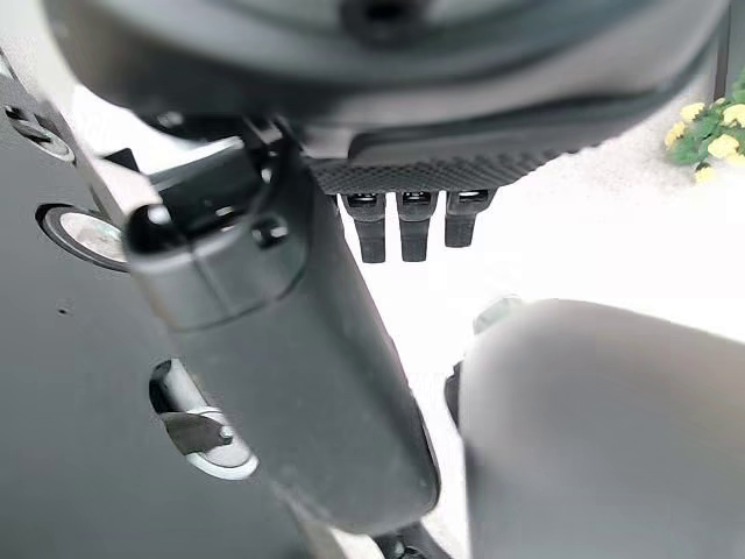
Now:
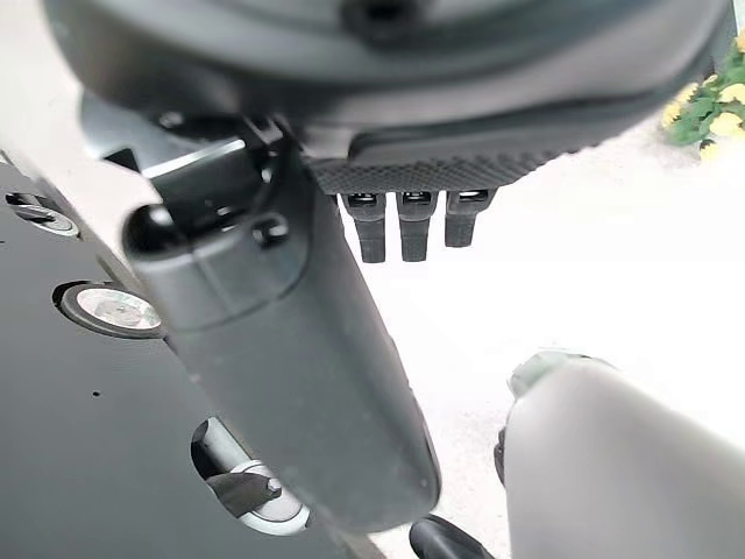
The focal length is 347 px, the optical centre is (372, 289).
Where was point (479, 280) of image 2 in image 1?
[463, 266]
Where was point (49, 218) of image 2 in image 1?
[46, 138]
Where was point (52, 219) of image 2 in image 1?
[50, 140]
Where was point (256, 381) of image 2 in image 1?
on the gripper
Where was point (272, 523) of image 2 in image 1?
[219, 467]
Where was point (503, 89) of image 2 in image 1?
on the gripper
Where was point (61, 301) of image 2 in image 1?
[43, 218]
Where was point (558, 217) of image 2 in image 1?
[550, 216]
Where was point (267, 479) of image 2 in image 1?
[220, 425]
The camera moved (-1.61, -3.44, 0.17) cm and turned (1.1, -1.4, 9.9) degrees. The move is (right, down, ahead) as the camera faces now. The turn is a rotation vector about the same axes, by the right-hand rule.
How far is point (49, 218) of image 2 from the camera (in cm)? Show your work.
Same point in image 1: (46, 138)
Lens distortion: small
Corrected for the turn = (46, 138) rotated by (-1.1, 1.4, -9.9) degrees = (44, 205)
Disparity in y = 205 - 218 = -13 px
Pixels from centre = 205 - 289 = -84 px
Depth = (focal length × move down - pixels from centre × move ahead) / disparity = (347 × (-3.44) - (-84) × 0.17) / (-13) = (-1193.68 - (-14.28)) / (-13) = -1179.4 / (-13) = 90.7 cm
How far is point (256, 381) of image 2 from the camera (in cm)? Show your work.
Same point in image 1: it moves with the camera, so can't triangulate
Depth by eye ≈ 6.6 cm
